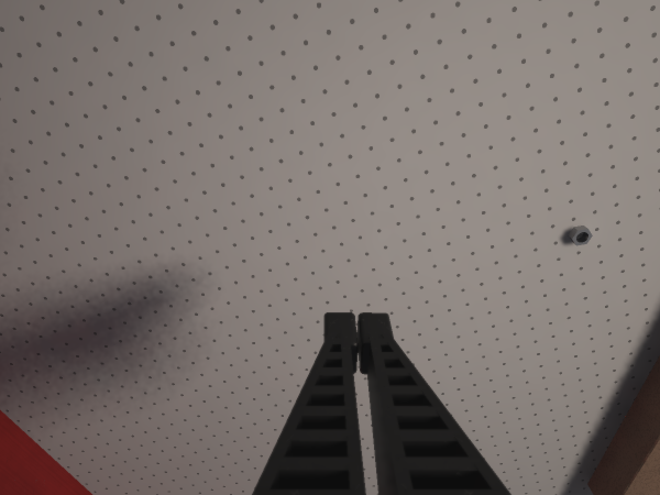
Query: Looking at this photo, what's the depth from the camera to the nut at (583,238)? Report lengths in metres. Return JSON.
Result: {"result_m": 0.233}
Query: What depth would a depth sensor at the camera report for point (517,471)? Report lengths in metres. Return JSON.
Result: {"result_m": 0.331}
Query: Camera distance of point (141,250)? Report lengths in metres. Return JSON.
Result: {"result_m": 0.240}
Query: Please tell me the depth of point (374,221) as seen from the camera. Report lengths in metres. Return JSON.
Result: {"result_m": 0.232}
